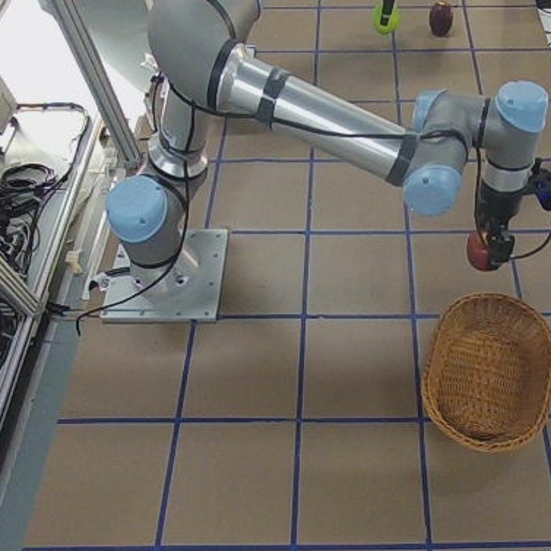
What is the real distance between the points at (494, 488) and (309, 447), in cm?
35.5
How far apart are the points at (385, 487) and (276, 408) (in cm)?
26.4
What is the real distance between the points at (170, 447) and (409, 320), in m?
0.555
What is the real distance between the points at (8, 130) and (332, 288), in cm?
202.8
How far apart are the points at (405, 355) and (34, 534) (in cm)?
76.4
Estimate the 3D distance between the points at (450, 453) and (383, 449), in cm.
12.8
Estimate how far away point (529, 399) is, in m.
1.043
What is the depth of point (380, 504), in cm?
98.2
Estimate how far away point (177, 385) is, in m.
1.105
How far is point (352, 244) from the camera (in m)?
1.282
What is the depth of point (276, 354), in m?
1.140
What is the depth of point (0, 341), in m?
1.880
